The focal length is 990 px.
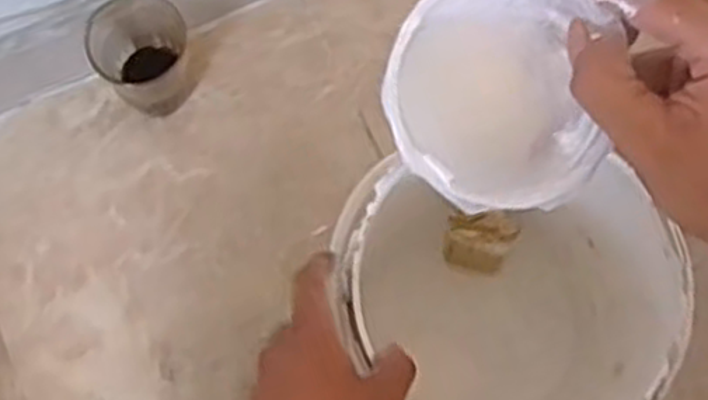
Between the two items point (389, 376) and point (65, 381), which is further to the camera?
point (65, 381)

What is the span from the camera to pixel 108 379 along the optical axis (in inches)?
26.55

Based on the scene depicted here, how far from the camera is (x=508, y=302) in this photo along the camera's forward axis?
0.686 meters

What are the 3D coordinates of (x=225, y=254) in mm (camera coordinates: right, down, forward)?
(-91, 38, 698)

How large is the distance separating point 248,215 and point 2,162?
180 millimetres

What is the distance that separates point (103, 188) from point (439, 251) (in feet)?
0.795

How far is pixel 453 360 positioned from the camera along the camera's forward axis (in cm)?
68.1

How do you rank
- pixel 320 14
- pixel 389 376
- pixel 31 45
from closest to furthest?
pixel 389 376 < pixel 31 45 < pixel 320 14

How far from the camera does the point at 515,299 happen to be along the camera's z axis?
68.6 centimetres

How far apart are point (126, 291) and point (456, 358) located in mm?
233

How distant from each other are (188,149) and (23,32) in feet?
0.458

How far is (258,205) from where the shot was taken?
702 millimetres

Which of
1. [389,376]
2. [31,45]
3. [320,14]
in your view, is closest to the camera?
[389,376]

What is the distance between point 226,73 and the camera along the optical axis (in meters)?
0.729

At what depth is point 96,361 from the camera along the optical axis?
0.676 meters

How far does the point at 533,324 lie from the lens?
681mm

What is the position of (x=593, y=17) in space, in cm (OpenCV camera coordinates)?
(9.2, -7.0, 37.7)

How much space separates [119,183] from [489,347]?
0.285 metres

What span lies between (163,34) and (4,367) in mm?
250

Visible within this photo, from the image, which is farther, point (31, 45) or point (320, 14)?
point (320, 14)

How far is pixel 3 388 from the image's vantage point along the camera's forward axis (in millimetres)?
668

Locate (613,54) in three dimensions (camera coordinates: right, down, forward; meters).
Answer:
(0.098, -0.055, 0.372)
